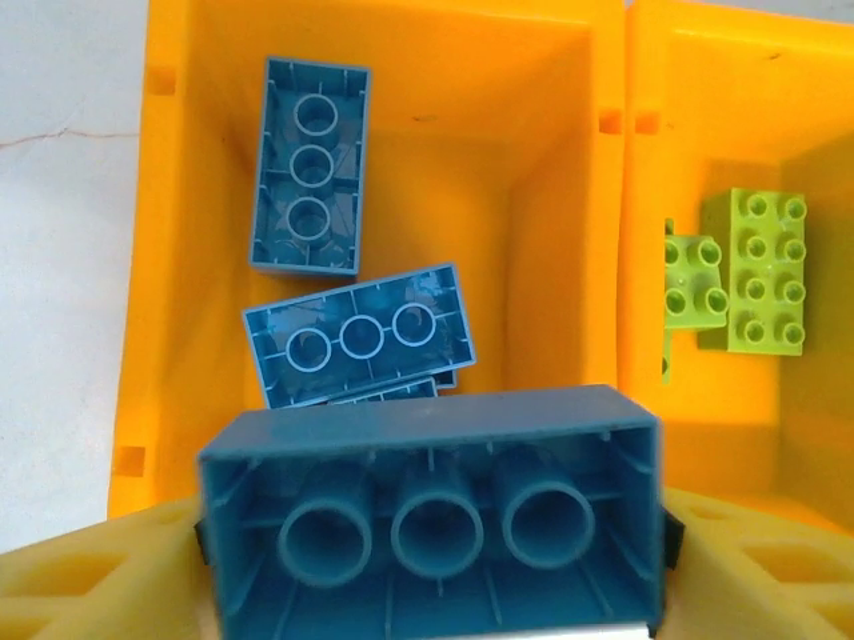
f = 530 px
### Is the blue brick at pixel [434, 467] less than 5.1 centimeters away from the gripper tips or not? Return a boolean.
true

